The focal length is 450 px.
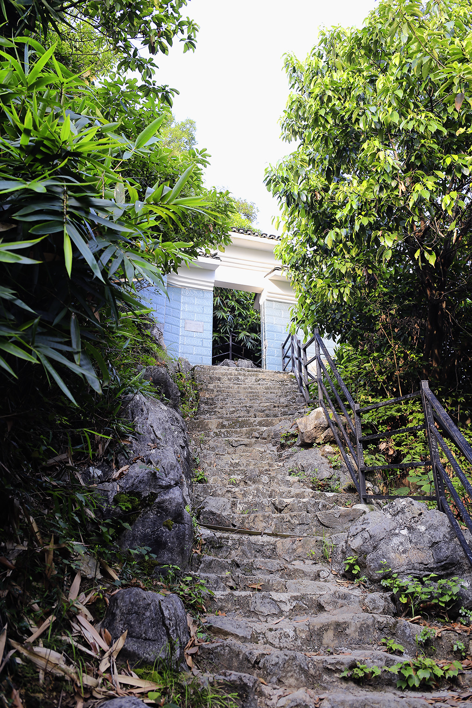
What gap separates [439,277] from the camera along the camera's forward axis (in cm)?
439

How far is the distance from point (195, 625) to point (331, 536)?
1.44m

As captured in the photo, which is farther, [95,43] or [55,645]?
[95,43]

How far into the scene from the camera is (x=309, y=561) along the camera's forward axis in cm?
313

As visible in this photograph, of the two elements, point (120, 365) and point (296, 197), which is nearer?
point (120, 365)

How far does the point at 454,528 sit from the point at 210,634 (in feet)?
5.01

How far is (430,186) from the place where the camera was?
3459 mm

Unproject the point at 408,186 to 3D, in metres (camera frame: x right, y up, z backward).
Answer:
(1.45, 1.41, -3.78)

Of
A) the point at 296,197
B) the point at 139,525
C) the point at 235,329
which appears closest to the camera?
the point at 139,525

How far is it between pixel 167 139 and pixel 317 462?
44.1ft

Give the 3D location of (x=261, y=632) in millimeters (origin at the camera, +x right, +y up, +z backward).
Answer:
(124, -1371, -2219)

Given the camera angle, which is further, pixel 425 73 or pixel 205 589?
pixel 425 73

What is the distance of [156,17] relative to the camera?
336 cm

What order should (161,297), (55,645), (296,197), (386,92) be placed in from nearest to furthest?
(55,645), (386,92), (296,197), (161,297)

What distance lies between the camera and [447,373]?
4.70 metres

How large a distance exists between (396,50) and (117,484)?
3.88 metres

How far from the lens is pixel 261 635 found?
7.22 ft

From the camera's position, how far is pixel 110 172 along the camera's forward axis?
4.96 ft

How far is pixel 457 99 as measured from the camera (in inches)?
126

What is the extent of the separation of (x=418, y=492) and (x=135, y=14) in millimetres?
4339

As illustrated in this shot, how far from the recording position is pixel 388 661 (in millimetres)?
2049

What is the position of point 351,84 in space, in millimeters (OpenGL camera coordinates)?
(1052, 2465, -4117)

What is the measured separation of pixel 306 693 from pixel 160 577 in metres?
0.85
